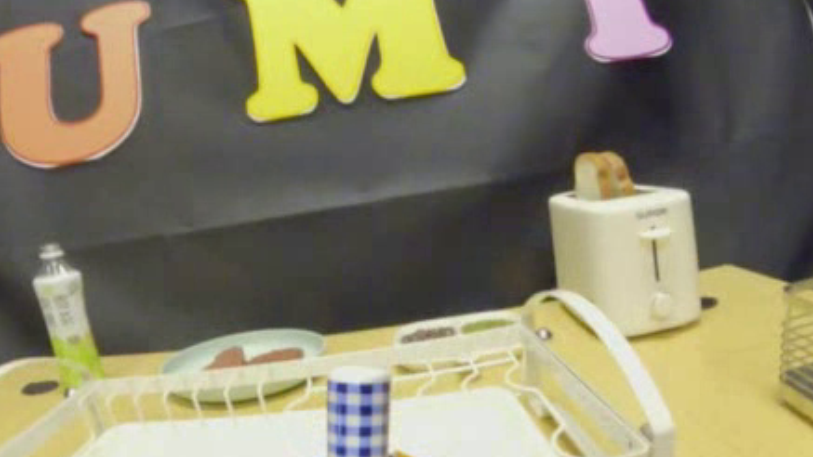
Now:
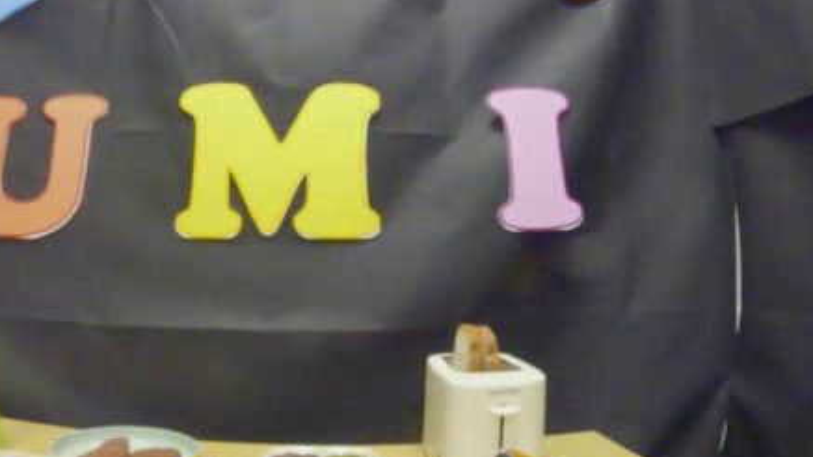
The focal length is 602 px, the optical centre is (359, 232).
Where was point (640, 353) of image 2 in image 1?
[754, 180]
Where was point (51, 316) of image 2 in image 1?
[133, 235]
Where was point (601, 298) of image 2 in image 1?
[703, 126]
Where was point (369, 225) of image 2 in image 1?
[453, 75]
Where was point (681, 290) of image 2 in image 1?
[782, 118]
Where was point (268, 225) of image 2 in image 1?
[347, 92]
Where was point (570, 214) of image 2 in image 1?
[658, 40]
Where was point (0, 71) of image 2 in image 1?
[27, 2]
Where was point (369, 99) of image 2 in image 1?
out of view
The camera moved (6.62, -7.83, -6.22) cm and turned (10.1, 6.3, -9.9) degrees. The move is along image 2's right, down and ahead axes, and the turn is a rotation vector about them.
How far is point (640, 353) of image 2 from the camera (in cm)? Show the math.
Same point in image 1: (754, 180)
Lens distortion: too large to triangulate
Depth ≈ 102.9 cm
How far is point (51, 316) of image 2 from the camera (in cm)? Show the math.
Same point in image 1: (133, 235)
Lens distortion: too large to triangulate
Depth ≈ 92.9 cm
